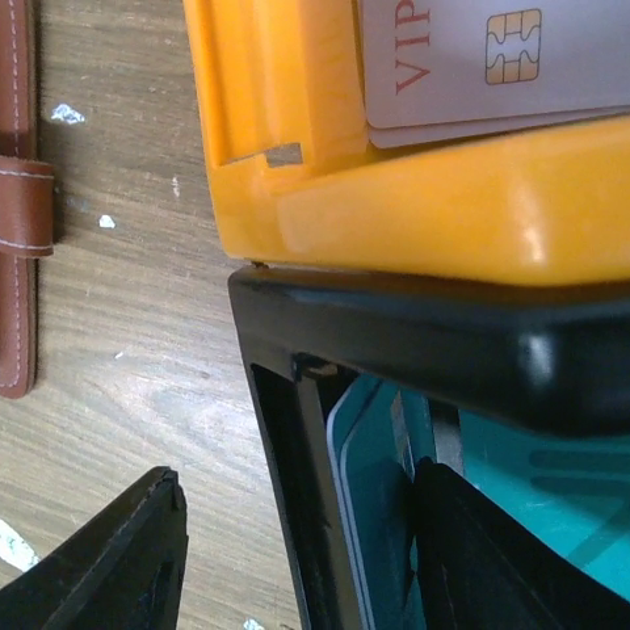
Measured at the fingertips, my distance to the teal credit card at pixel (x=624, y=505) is 6cm.
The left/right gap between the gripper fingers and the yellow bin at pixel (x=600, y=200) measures 2cm to the right.
